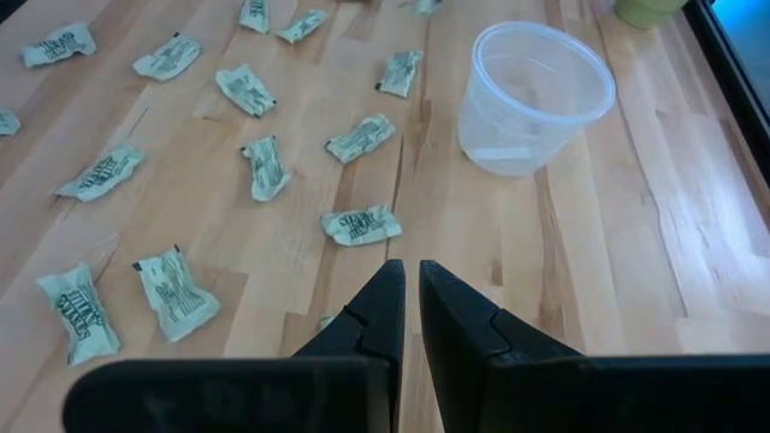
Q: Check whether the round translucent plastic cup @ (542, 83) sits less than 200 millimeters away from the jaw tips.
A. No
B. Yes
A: A
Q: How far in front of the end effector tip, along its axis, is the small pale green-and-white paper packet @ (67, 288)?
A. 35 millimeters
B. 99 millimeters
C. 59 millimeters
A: B
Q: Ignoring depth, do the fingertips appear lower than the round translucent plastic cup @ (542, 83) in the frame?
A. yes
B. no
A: A
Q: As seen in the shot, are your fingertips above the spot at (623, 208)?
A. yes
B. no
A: B
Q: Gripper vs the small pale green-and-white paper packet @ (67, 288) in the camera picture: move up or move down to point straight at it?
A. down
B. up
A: A
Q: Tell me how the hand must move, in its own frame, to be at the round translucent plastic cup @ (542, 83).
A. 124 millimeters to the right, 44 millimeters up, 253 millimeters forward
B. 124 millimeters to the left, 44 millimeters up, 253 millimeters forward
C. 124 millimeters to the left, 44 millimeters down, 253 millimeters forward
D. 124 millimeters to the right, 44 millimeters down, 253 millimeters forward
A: A
